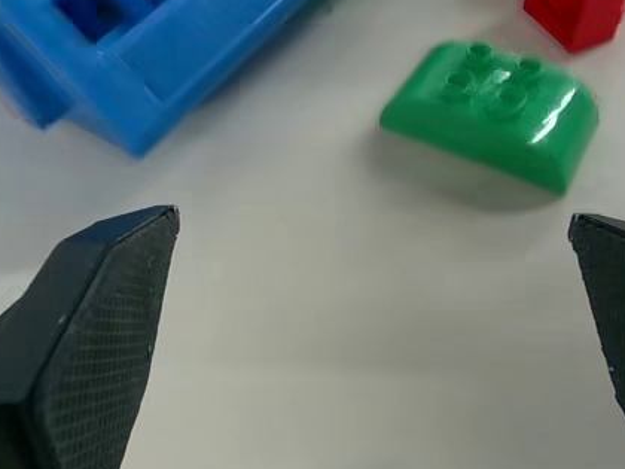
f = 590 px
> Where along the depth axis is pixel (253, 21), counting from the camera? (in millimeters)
184 millimeters.
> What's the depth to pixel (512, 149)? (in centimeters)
16.1 centimeters.
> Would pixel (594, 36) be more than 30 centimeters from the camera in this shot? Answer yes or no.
No.
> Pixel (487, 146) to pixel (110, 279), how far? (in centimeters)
12.3 centimeters.
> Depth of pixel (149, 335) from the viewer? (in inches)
3.5 inches.
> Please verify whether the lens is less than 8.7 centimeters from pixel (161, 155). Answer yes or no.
No.
